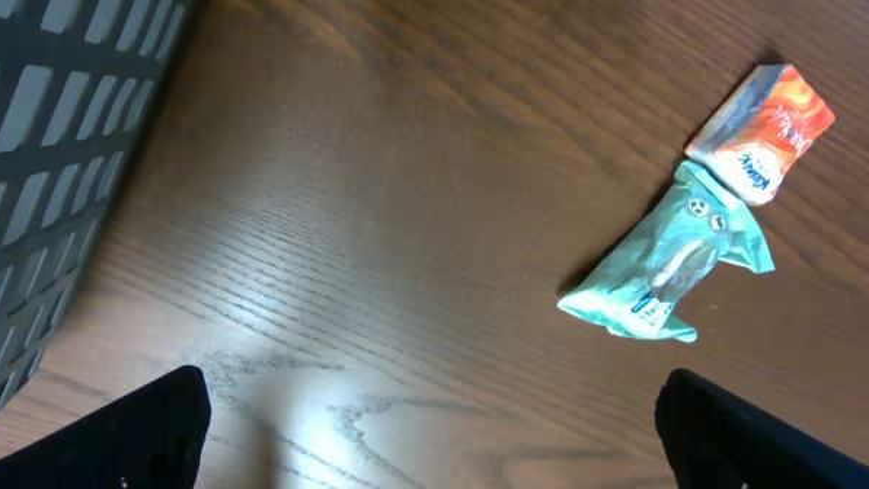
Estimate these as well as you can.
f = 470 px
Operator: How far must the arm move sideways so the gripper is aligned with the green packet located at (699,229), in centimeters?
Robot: 16.3 centimeters right.
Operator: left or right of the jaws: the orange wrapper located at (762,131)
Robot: Looks like right.
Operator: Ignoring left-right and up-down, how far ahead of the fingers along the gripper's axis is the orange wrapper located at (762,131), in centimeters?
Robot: I'd say 20.5 centimeters.
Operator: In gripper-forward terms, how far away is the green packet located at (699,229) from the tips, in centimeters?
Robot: About 18.4 centimeters.
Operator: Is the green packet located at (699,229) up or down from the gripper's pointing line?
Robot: It's down.
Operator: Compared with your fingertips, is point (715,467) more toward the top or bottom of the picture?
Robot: Point (715,467) is nearer the bottom of the picture than the fingertips.
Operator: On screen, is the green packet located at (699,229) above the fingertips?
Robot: Yes.
